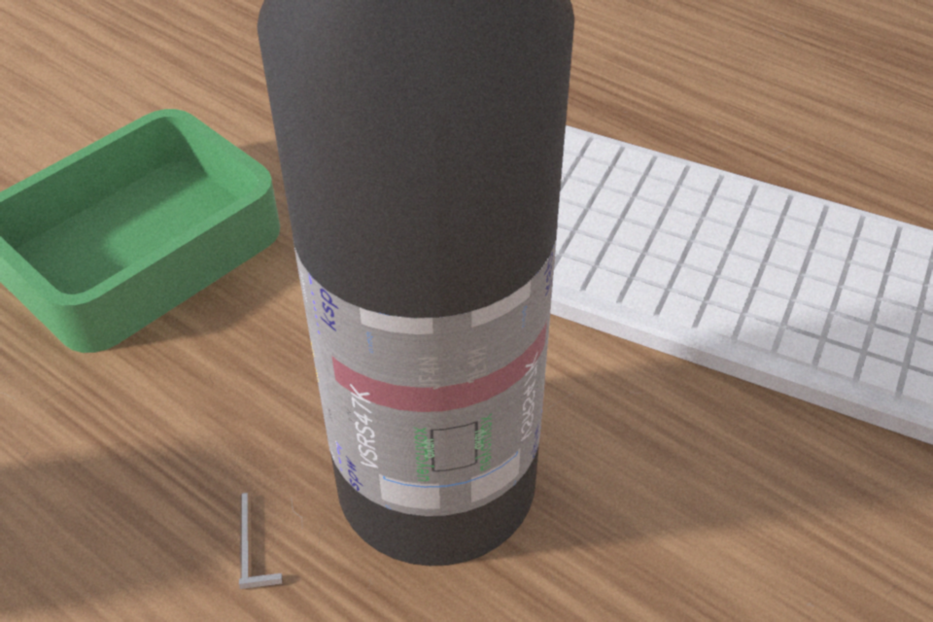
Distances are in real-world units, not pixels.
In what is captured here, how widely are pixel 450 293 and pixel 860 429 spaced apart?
0.257 m

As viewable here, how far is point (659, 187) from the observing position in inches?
22.38

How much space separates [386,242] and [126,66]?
44.3 centimetres

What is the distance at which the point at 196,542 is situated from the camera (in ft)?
1.459

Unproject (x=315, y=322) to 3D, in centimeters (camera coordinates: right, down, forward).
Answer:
(-5.1, 0.4, 35.4)

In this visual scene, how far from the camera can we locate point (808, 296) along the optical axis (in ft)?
1.688

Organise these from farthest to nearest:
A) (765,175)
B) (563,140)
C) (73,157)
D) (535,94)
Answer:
(765,175) → (73,157) → (563,140) → (535,94)

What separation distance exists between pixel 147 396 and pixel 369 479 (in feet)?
0.495

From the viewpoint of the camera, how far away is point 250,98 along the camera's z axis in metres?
0.650

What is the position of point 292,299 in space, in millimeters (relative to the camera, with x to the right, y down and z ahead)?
(-89, -6, 537)

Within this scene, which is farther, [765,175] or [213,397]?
[765,175]

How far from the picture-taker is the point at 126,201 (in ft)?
1.912

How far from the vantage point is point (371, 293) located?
1.041 feet

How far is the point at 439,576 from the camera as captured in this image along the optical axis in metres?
0.434

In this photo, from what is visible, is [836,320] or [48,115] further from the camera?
[48,115]

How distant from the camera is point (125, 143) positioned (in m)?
0.575

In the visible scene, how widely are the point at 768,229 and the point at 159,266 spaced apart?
1.009 feet
